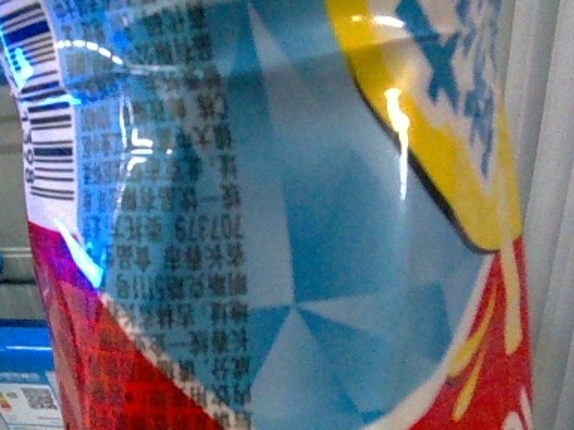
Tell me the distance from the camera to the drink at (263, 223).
The camera is 58 millimeters from the drink at (263, 223).
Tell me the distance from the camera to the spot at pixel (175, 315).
The camera is 58 millimeters from the spot at pixel (175, 315).
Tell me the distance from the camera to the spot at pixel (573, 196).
The camera is 536 millimeters from the spot at pixel (573, 196).
